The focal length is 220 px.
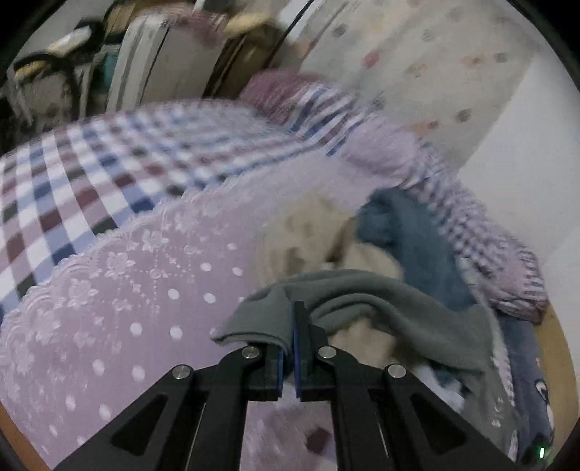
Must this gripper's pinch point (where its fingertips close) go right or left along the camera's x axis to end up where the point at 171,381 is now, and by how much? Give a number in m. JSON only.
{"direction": "left", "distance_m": 0.035}

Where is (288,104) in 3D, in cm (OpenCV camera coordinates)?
(0.9, -47.2, 60.8)

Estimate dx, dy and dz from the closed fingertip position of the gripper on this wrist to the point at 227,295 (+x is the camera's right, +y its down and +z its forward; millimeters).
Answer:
(-49, 3, 53)

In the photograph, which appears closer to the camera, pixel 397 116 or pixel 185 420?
pixel 185 420

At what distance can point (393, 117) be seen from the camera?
3.072 ft

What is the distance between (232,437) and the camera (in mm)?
38

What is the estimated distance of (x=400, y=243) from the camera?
0.269 metres

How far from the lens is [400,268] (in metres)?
0.256

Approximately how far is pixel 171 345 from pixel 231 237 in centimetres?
13.1

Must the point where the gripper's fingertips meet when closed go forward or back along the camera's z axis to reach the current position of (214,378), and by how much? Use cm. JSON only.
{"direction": "back", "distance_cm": 7.1}

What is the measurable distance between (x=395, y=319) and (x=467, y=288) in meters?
0.351

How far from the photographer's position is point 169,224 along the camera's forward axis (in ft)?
0.658

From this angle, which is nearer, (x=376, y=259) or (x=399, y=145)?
(x=376, y=259)

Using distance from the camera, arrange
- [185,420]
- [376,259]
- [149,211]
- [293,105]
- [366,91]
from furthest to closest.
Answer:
[366,91], [293,105], [376,259], [149,211], [185,420]

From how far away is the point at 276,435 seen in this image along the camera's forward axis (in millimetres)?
125

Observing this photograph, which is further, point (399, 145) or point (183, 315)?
point (399, 145)

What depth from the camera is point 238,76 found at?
33.83 inches

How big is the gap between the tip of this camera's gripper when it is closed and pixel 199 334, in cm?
7.2

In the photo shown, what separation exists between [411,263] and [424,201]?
54.0cm

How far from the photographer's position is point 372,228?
26.2 centimetres

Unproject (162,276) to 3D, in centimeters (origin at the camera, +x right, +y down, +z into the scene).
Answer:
(-10.0, 2.1, 16.4)

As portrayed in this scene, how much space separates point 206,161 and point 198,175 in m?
0.052

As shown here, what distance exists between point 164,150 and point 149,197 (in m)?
0.123

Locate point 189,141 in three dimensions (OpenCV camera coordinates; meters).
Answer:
(-0.168, -0.193, 0.333)

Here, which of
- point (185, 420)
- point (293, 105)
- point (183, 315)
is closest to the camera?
point (185, 420)

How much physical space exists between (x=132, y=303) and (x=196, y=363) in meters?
0.066

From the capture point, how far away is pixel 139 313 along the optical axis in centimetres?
13.6
